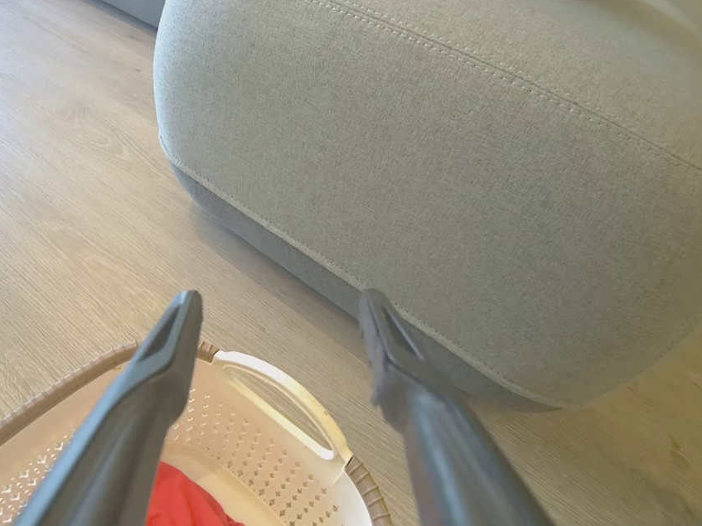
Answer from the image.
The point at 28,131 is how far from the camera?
Roughly 593 mm from the viewpoint.
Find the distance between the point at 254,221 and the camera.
455 mm from the camera.
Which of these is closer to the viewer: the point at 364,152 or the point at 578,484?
The point at 364,152 sits closer.
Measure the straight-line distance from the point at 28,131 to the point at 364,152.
~611 mm
